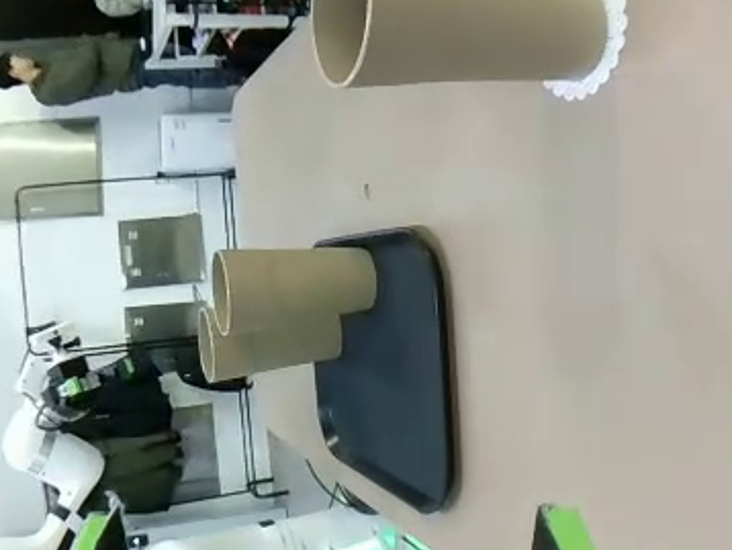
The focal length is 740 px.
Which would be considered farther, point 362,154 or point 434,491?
point 362,154

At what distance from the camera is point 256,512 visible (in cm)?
440.0

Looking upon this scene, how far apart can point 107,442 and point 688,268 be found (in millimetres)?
4043

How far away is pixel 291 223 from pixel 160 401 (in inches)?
131.78

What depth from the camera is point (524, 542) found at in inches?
20.77

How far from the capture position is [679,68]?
0.36m

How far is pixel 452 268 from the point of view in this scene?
612 mm

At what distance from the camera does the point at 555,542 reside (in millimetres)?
121

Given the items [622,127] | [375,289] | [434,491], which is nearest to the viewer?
[622,127]

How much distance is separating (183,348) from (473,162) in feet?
13.03

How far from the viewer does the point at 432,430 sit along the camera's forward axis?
65.8 centimetres

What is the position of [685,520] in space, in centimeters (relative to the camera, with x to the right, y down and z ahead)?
(18.1, 13.3, 37.3)

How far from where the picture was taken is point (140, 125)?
4404 mm

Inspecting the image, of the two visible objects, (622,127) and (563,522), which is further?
(622,127)

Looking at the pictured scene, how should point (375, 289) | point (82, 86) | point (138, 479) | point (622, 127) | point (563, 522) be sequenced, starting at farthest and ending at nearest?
point (138, 479) > point (82, 86) > point (375, 289) > point (622, 127) > point (563, 522)

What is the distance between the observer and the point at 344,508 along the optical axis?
117.5cm

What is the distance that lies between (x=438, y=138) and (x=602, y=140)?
0.686 ft

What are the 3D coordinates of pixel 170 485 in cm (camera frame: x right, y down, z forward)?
(-114.3, 123.5, 413.5)

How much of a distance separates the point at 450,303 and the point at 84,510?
0.90m

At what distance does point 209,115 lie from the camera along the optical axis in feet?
14.43

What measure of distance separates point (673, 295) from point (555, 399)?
137 mm

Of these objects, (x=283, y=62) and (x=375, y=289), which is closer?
(x=375, y=289)

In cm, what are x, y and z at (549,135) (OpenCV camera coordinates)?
(12.1, -9.2, 47.4)
